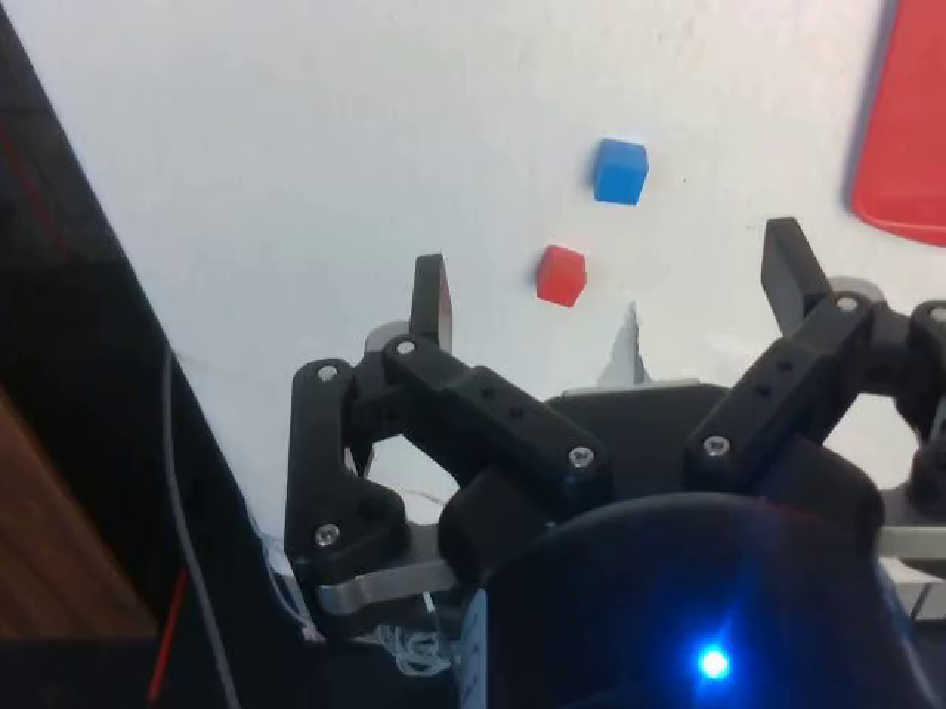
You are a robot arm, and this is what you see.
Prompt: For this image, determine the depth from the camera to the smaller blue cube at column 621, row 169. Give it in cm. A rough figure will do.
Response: ~58 centimeters

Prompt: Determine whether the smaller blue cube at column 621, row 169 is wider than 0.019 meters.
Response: yep

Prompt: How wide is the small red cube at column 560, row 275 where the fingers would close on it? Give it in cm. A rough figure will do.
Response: ~4 centimeters

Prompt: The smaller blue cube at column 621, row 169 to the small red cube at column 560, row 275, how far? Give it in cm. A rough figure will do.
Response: ~9 centimeters

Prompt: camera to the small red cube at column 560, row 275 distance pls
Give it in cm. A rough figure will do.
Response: ~64 centimeters

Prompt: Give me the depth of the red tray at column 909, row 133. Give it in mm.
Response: ~573 millimeters

